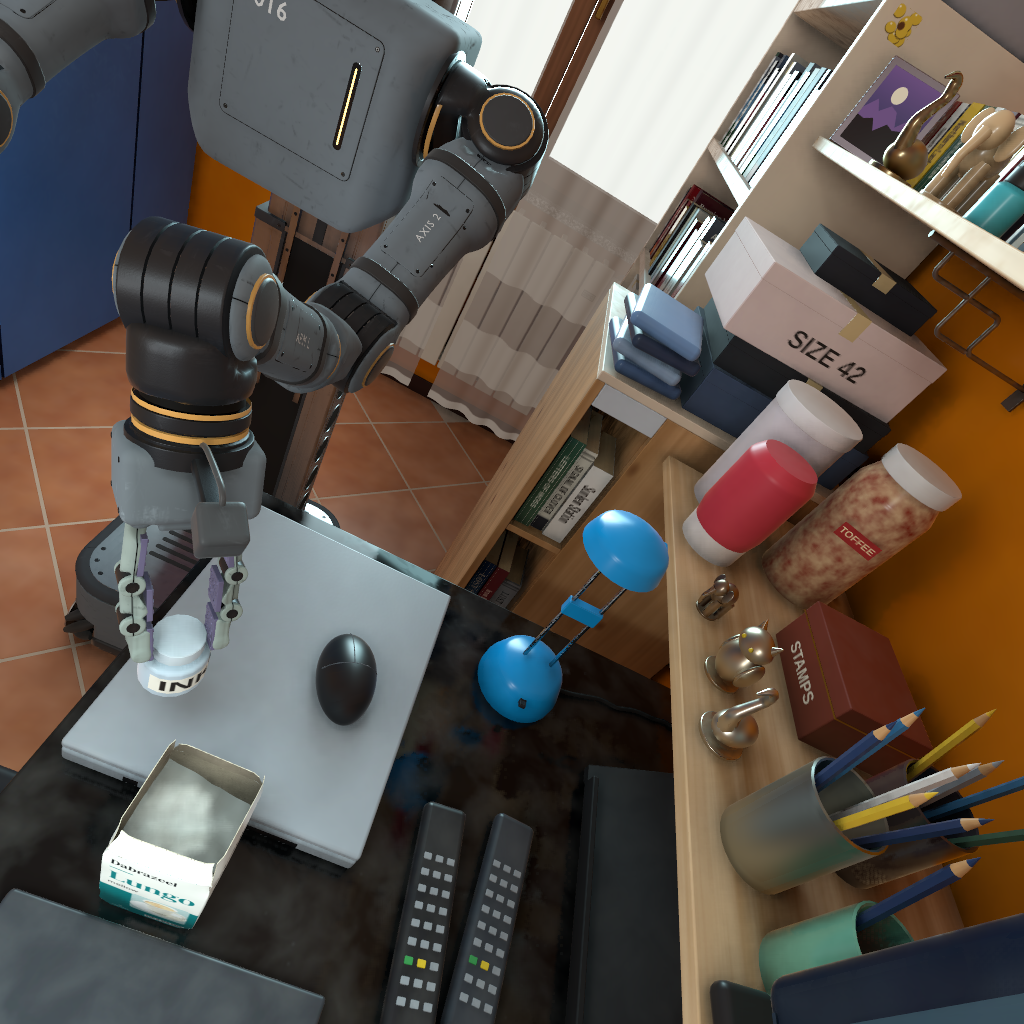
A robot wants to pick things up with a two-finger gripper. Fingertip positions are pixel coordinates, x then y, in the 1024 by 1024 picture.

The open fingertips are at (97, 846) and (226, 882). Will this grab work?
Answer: Yes

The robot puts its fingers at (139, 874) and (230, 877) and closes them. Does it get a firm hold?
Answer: No

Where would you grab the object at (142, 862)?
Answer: [[89, 861], [234, 868]]

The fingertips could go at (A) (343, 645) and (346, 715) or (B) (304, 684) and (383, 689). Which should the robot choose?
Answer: B

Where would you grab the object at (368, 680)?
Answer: [[305, 677], [381, 679]]

